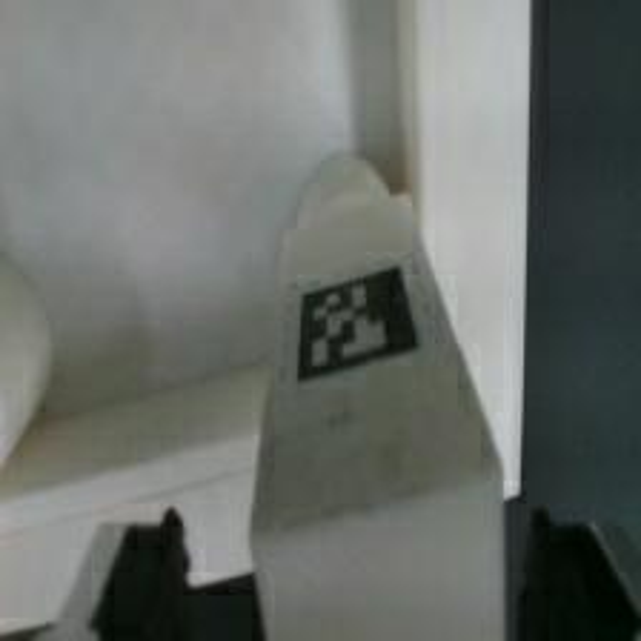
the depth at the spot at pixel <4, 550>? Answer: 13.8 cm.
the depth at the spot at pixel <507, 559>? Answer: 18.0 cm.
the depth at the spot at pixel <416, 201>? Answer: 12.2 cm.
the depth at the spot at pixel <605, 141>? Answer: 14.5 cm.
the depth at the spot at pixel <382, 41>? Answer: 13.4 cm.
the depth at the spot at pixel <64, 442>? Answer: 14.9 cm.
